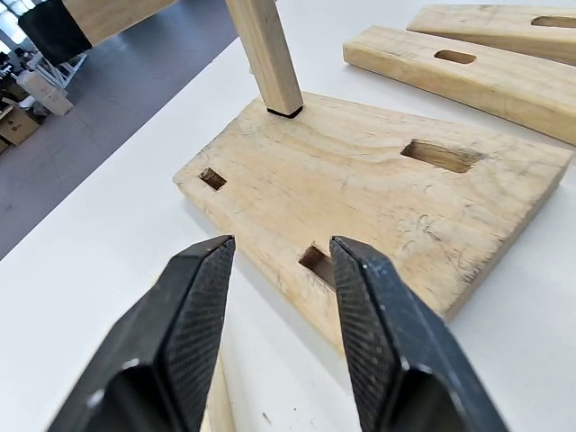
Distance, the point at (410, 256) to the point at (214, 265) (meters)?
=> 0.091 meters
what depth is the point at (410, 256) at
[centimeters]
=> 12.6 centimeters
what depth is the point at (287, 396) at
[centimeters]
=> 14.2 centimeters
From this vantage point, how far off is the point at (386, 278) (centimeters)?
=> 6.7 centimeters
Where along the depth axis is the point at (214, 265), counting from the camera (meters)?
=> 0.079 meters
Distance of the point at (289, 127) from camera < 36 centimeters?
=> yes
